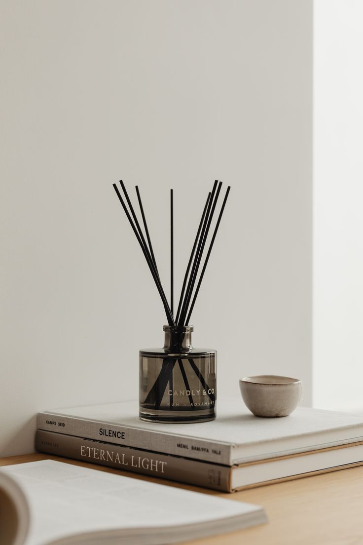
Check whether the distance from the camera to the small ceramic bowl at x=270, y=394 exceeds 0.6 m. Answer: yes
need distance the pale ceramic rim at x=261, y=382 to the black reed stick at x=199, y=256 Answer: about 0.18 m
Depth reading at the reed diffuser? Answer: about 1.16 m
